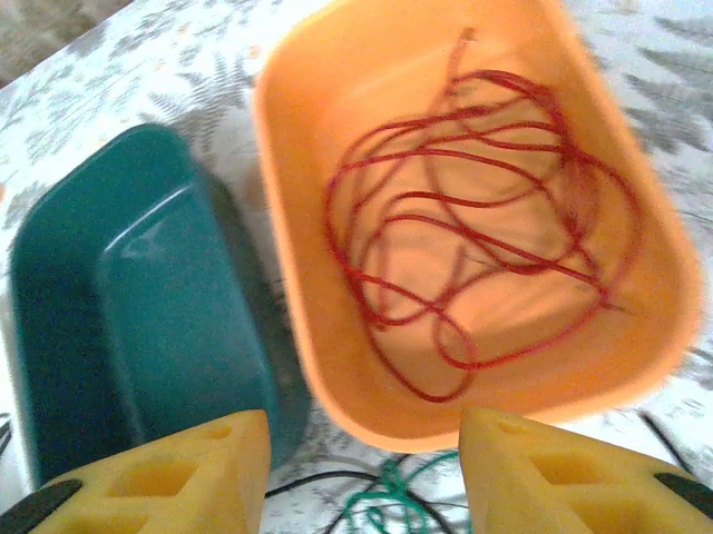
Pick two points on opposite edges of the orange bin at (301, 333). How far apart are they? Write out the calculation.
True size ≈ 16.7 cm
Edge pixels: (277, 250), (650, 165)
Size in pixels = sqrt((650 - 277)^2 + (250 - 165)^2) = 383 px
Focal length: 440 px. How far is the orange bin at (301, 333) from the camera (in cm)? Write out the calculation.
Distance = focal length * true size / size in pixels = 440 * 16.7 / 383 = 19.2 cm
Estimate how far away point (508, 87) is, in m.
0.243
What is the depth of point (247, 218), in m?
0.316
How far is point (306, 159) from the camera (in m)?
0.280
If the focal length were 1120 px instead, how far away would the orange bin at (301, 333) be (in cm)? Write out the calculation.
Distance = focal length * true size / size in pixels = 1120 * 16.7 / 383 = 48.8 cm
